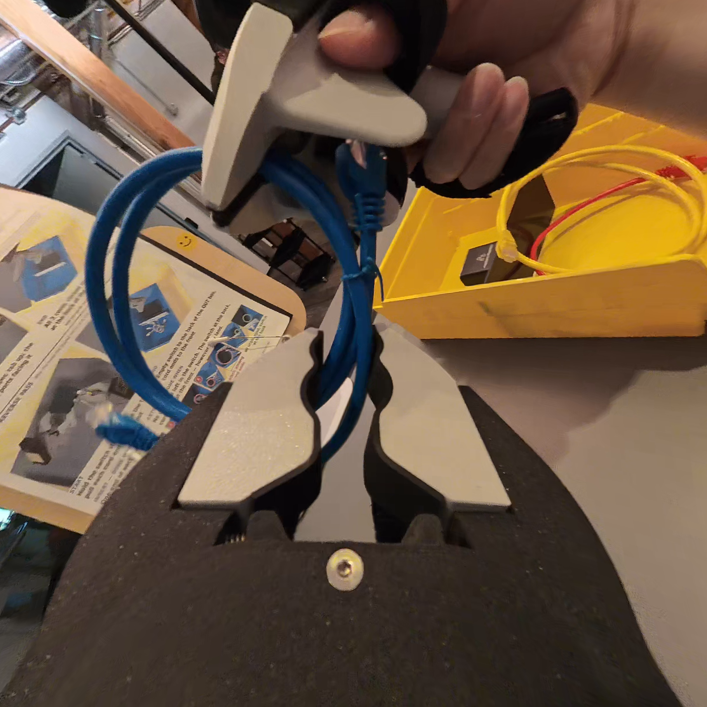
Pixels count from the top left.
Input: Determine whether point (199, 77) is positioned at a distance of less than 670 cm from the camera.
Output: yes
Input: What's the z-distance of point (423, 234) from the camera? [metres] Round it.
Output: About 0.44 m from the camera.
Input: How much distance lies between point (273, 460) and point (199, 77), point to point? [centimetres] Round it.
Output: Just about 623 cm.
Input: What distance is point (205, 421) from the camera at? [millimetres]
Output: Close to 80 mm.
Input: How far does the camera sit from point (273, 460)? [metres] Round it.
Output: The camera is 0.07 m from point (273, 460).
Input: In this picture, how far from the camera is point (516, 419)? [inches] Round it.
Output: It's roughly 11 in from the lens.
